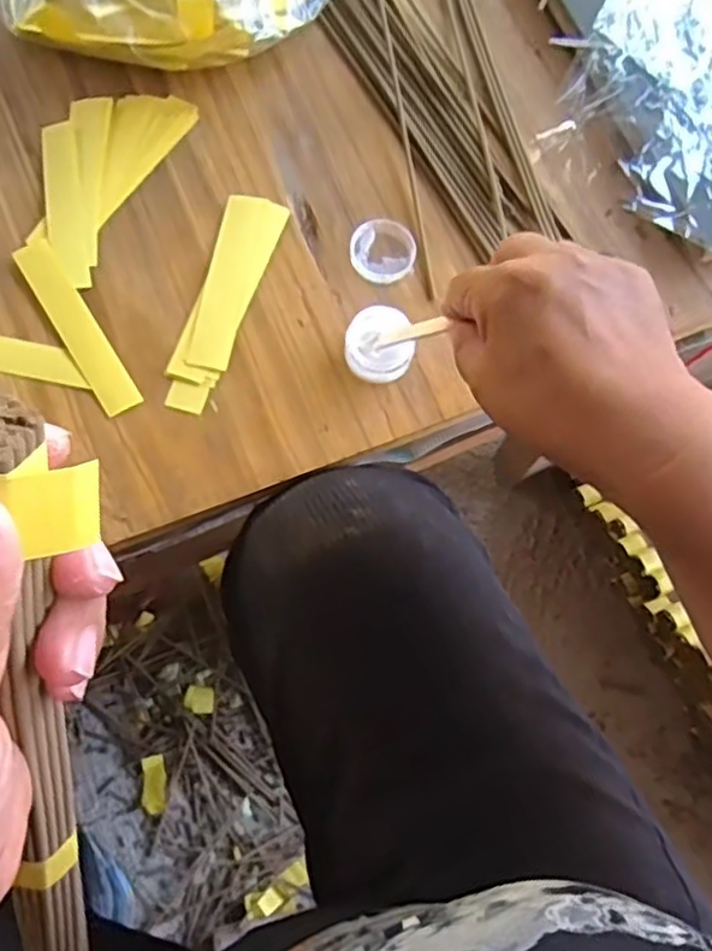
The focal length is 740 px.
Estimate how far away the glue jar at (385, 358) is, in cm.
40.3
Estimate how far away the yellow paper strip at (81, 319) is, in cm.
40.1
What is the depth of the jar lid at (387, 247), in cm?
43.0
